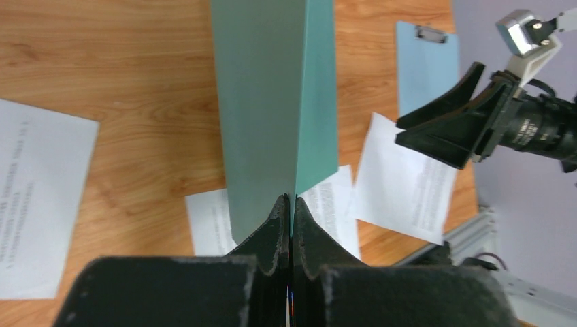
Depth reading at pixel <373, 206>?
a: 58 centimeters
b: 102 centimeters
a
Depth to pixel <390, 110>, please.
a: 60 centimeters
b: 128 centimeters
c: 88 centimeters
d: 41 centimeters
a
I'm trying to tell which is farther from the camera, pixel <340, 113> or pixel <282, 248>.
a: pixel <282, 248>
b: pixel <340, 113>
b
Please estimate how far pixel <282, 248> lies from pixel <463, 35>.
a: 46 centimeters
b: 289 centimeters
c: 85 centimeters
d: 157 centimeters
c
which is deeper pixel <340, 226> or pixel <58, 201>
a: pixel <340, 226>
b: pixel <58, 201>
a
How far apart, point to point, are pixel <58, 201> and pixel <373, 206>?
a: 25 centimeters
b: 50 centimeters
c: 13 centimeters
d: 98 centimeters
b
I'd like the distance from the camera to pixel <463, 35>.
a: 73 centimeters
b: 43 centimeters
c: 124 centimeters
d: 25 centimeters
a
